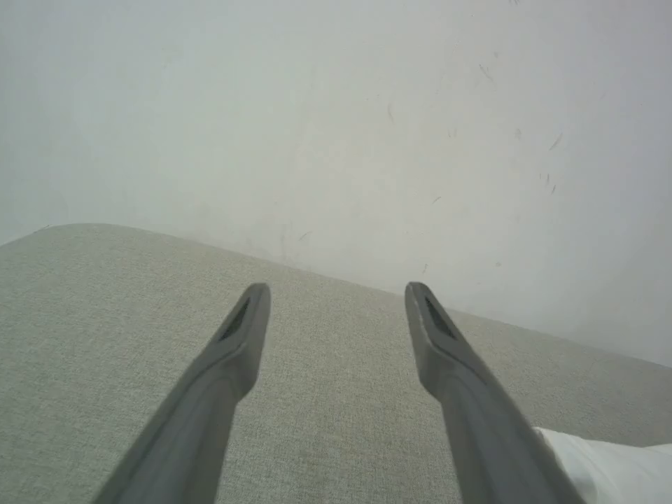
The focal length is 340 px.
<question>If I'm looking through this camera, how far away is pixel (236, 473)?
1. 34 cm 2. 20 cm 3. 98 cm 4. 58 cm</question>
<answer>2. 20 cm</answer>
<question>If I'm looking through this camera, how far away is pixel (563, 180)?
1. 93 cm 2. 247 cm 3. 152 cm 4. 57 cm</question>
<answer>4. 57 cm</answer>
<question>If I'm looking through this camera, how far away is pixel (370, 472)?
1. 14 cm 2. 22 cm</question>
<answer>2. 22 cm</answer>
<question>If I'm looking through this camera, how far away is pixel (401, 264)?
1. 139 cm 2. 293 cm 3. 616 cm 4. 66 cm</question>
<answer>4. 66 cm</answer>
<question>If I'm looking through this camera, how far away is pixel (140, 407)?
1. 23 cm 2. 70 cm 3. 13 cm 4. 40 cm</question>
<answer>1. 23 cm</answer>
